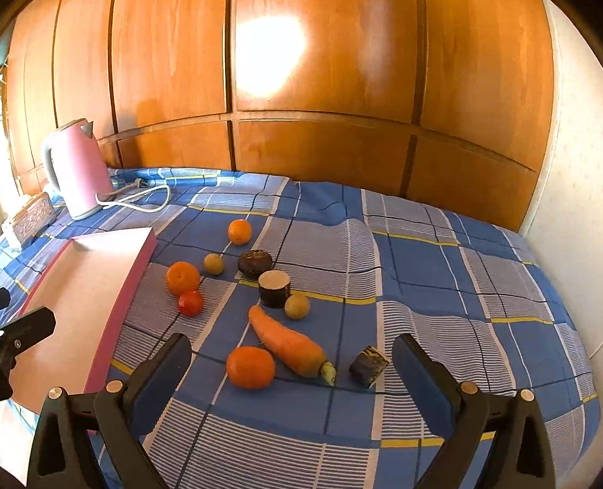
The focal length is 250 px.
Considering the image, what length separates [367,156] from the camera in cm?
48.7

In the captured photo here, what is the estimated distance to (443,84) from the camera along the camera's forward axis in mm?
356

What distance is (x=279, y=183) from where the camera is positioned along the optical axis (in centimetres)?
47.7

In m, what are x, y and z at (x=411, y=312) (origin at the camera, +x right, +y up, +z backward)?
(0.128, -0.076, -0.254)

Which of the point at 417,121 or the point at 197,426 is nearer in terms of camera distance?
the point at 197,426

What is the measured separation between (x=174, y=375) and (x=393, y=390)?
18.1 centimetres

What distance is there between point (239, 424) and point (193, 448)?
1.79 inches

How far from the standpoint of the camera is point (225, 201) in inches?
17.61

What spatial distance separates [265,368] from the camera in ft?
0.558

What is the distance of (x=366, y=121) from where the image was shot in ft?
1.463

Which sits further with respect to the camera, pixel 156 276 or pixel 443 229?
pixel 443 229

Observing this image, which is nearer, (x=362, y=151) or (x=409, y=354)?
(x=409, y=354)

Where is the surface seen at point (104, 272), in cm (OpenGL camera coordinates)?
(-29.0, -3.6, -27.3)

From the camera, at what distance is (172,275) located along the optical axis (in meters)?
0.248

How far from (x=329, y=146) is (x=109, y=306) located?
1.594 feet

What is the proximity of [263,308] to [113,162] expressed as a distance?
27.50 inches

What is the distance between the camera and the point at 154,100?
455 millimetres

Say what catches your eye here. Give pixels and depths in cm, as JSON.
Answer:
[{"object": "dark round fruit", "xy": [255, 262], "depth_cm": 29.2}, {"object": "mandarin", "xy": [251, 367], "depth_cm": 16.9}, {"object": "carrot", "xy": [286, 345], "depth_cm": 19.5}, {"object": "tomato", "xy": [190, 303], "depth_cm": 23.1}, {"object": "dark chunk", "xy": [369, 365], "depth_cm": 17.3}, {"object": "blue checked cloth", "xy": [436, 263], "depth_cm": 33.4}]
